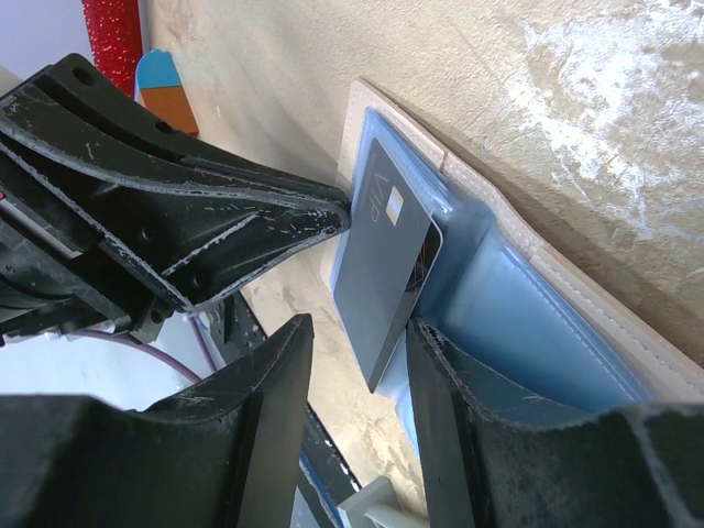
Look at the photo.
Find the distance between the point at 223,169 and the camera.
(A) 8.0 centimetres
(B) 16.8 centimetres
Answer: B
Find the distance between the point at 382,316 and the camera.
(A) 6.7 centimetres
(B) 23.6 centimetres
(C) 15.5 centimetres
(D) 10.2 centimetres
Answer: C
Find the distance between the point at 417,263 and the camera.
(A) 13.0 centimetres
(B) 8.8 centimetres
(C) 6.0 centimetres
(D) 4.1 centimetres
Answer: A
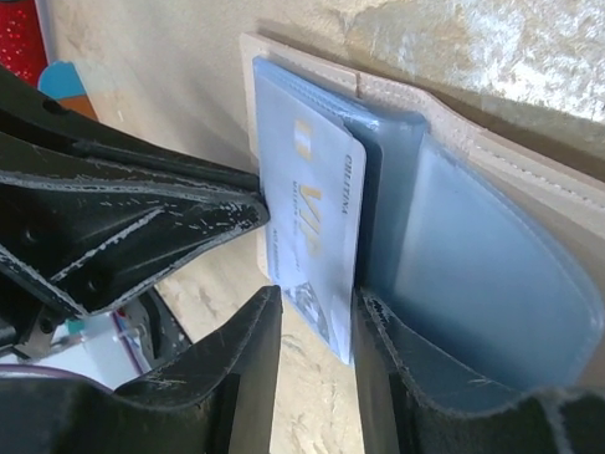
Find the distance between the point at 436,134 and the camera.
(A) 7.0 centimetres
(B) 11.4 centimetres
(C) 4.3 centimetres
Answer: B
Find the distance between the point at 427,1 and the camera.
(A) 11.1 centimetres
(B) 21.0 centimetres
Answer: A
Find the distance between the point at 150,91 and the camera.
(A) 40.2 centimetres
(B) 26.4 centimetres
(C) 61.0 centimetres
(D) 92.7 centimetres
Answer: B
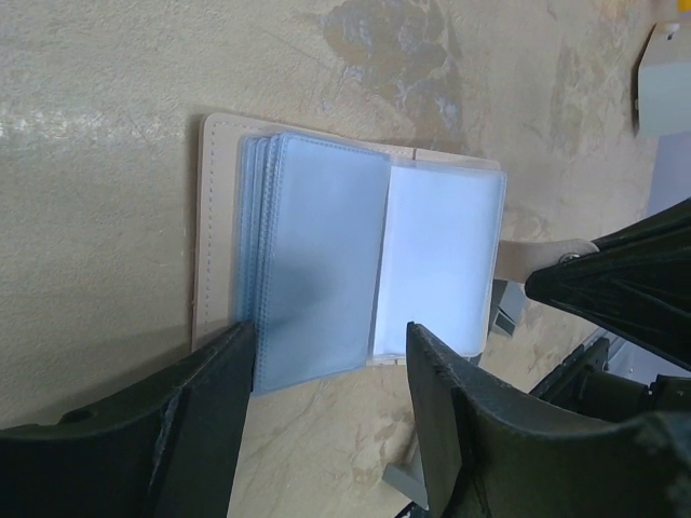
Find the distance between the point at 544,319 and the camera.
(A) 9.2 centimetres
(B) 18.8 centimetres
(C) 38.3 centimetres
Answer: C
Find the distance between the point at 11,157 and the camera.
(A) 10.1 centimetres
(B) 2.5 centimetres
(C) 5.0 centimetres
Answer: A
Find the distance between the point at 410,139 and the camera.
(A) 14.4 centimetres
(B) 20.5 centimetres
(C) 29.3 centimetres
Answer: B
